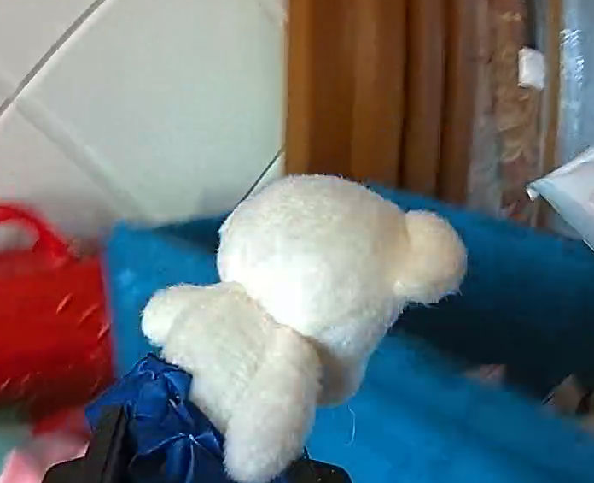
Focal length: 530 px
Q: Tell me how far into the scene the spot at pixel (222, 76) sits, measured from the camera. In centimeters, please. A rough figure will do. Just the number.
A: 82
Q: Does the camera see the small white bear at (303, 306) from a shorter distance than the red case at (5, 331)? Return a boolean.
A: True
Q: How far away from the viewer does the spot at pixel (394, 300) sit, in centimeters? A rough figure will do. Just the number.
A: 11
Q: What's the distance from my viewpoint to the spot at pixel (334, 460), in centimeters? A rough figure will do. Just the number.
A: 30
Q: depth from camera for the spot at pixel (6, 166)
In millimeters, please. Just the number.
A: 619
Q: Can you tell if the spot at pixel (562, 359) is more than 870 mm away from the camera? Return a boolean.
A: False
